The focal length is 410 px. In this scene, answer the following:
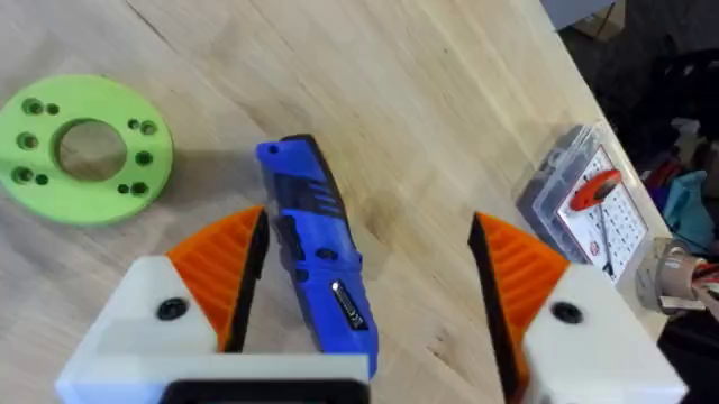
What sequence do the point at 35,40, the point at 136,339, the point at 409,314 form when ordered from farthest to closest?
1. the point at 409,314
2. the point at 35,40
3. the point at 136,339

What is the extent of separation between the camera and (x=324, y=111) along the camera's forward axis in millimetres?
334

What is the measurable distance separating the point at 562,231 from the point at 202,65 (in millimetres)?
383

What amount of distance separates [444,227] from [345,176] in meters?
0.119

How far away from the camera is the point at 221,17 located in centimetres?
29.1

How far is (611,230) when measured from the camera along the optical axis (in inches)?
18.57

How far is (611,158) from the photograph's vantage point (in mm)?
468

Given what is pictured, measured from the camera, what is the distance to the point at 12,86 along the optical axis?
23.8cm

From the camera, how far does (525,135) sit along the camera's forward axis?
450 millimetres

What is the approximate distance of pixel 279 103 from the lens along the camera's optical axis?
0.315 meters

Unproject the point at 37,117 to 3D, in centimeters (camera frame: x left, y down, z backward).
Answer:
(18.3, -4.4, -22.9)

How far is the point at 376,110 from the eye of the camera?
357 mm

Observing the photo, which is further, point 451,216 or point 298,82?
point 451,216

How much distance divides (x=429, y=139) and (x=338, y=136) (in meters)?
0.095

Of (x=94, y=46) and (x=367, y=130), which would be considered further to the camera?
(x=367, y=130)

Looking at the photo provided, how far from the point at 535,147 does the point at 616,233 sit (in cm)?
14.2

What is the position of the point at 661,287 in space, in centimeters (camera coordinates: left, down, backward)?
(-40.4, 12.5, -55.8)
